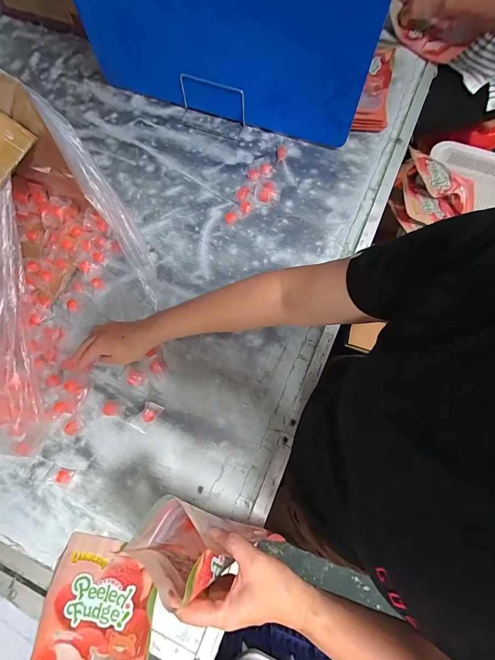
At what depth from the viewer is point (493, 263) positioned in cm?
21.6

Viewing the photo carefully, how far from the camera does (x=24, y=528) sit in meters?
0.49

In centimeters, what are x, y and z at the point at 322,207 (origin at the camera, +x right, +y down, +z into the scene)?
(15.6, -25.6, 63.7)

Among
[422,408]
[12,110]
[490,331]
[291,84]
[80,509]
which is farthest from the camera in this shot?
[291,84]

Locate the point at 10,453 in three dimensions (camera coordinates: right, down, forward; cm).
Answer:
(-39.0, 20.3, 50.4)

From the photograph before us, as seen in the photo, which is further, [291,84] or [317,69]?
[291,84]

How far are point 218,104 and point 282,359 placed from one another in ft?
1.97

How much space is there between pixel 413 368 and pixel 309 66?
515mm

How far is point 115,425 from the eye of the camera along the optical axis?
52.6cm

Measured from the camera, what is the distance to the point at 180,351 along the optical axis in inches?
21.88

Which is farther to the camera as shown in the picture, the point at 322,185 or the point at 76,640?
the point at 322,185

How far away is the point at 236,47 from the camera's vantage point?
0.51 m

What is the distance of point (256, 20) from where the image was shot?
0.42 m

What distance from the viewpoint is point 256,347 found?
1.817 feet

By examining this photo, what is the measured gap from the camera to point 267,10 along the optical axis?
0.38 meters

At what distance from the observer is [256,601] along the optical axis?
30.6cm

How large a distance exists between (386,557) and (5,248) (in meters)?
0.63

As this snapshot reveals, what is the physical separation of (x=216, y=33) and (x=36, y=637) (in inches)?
38.27

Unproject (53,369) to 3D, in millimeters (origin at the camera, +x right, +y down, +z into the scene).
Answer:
(-351, 71, 554)

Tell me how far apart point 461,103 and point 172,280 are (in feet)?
2.85

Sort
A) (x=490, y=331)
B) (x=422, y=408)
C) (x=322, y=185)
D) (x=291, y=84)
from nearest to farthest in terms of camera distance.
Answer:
(x=490, y=331)
(x=422, y=408)
(x=291, y=84)
(x=322, y=185)

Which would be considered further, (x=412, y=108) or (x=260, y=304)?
(x=412, y=108)

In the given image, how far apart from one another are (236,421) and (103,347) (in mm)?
250
